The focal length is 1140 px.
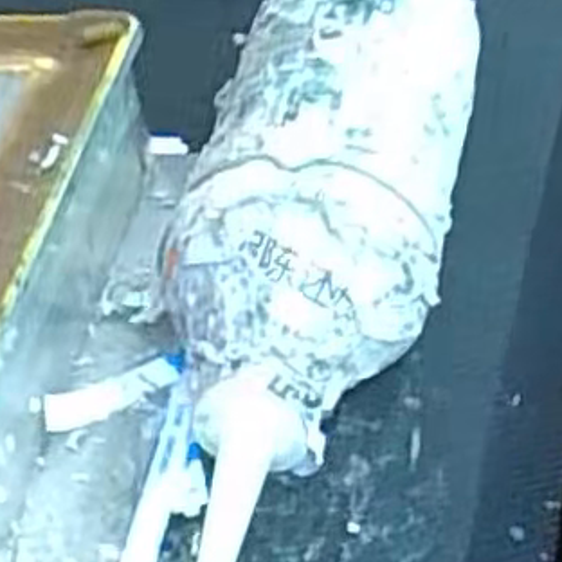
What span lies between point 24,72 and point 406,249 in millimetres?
135

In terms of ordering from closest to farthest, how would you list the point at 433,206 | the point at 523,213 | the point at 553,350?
1. the point at 433,206
2. the point at 553,350
3. the point at 523,213

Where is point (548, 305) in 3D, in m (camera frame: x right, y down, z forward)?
(0.081, 0.007, 0.345)

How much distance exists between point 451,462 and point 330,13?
0.13m

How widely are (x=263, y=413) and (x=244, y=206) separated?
0.05 metres

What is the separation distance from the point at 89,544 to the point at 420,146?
135 millimetres

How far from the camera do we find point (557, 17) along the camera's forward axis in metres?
0.42

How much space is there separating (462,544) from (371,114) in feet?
0.37

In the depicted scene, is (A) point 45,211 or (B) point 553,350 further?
(B) point 553,350

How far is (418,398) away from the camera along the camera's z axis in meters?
0.32

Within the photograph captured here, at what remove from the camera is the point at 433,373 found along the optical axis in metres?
0.32

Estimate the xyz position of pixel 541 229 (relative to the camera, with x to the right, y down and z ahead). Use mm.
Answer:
(83, -16, 364)

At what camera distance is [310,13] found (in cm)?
32.7

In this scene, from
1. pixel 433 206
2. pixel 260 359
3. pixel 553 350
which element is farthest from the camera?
pixel 553 350

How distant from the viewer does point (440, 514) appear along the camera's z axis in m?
0.29

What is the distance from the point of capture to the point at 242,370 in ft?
0.89

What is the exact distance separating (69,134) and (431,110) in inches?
3.92

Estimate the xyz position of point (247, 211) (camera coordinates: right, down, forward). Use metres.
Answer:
(-0.008, -0.017, 0.280)

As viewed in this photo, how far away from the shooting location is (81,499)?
0.30 m

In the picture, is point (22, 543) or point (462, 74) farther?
point (462, 74)

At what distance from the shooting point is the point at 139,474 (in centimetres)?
30.8

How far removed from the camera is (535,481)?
11.96 inches

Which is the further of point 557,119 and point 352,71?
point 557,119
